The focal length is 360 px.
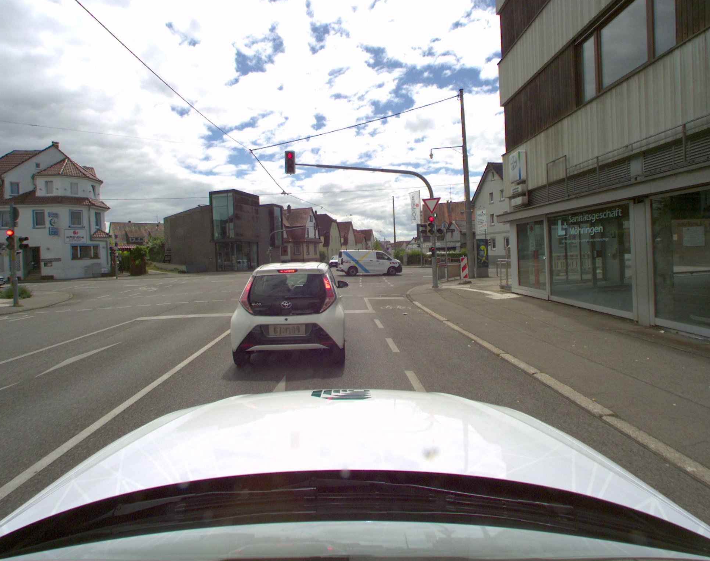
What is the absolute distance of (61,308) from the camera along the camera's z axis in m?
13.6

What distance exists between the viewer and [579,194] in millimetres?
8240

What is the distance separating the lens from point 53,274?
32.9 m

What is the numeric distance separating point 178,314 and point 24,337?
131 inches

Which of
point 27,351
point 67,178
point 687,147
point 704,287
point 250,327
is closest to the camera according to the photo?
point 250,327

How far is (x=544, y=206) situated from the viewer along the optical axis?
361 inches

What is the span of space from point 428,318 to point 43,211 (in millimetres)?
40410

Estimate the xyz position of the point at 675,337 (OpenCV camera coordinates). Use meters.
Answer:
(4.98, 0.85, 5.93)

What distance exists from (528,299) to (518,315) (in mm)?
2369

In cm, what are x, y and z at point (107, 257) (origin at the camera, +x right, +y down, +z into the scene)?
(-2597, -241, 3571)

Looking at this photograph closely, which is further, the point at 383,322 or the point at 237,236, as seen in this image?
the point at 237,236

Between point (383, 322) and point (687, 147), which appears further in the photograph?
point (383, 322)

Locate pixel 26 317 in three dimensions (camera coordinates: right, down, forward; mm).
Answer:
(-10685, 1192, 11090)

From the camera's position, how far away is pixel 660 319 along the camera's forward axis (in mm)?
6530

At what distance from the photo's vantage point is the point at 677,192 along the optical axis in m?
5.95

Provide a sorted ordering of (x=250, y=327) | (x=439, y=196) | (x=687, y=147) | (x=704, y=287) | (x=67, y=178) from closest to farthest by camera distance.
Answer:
1. (x=250, y=327)
2. (x=687, y=147)
3. (x=704, y=287)
4. (x=439, y=196)
5. (x=67, y=178)

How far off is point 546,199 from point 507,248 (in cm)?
350

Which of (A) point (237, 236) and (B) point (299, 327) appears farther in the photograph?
(A) point (237, 236)

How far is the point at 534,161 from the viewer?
9868 mm

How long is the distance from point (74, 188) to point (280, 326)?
41.0 m

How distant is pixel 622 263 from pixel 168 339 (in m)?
9.00

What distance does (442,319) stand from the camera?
28.2 feet

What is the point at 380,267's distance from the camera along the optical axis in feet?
89.7
